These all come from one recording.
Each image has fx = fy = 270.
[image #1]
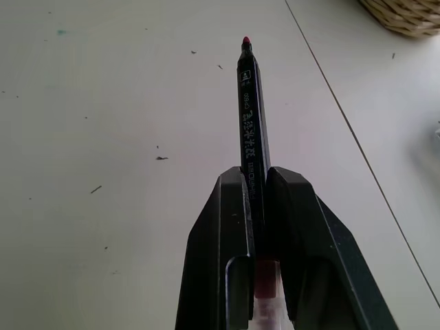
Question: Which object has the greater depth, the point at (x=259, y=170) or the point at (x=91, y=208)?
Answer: Of the point at (x=259, y=170) and the point at (x=91, y=208), the one farther from the camera is the point at (x=91, y=208).

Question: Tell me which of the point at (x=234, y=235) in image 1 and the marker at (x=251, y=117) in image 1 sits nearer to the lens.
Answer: Of the marker at (x=251, y=117) in image 1 and the point at (x=234, y=235) in image 1, the one nearer the lens is the point at (x=234, y=235) in image 1.

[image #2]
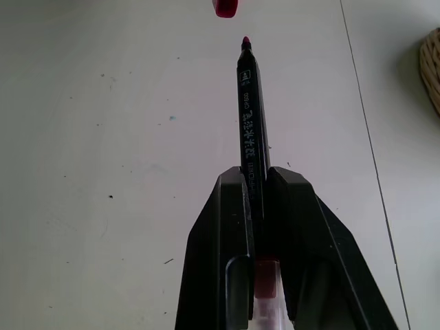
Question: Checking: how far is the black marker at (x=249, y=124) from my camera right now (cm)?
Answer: From where the picture was taken, the black marker at (x=249, y=124) is about 9.5 centimetres away.

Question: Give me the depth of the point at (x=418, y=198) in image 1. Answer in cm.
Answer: The estimated depth of the point at (x=418, y=198) in image 1 from the camera is 24.0 centimetres.

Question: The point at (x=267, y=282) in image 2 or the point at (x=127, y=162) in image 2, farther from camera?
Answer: Comparing the point at (x=127, y=162) in image 2 and the point at (x=267, y=282) in image 2, the more distant object is the point at (x=127, y=162) in image 2.

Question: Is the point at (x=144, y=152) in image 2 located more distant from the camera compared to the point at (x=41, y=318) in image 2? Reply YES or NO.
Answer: YES

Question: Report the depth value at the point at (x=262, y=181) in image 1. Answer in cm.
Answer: The distance between the lens and the point at (x=262, y=181) in image 1 is 8.5 centimetres.

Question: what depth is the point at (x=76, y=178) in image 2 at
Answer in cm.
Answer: Relative to the camera, the point at (x=76, y=178) in image 2 sits at a depth of 16.4 centimetres.

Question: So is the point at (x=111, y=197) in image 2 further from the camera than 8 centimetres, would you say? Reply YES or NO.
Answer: YES

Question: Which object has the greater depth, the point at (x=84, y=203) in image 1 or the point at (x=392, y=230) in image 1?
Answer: Measured from the camera, the farther of the point at (x=84, y=203) in image 1 and the point at (x=392, y=230) in image 1 is the point at (x=392, y=230) in image 1.

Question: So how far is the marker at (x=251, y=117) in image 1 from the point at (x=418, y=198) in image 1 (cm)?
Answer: The direct distance between the marker at (x=251, y=117) in image 1 and the point at (x=418, y=198) in image 1 works out to 22.7 centimetres.

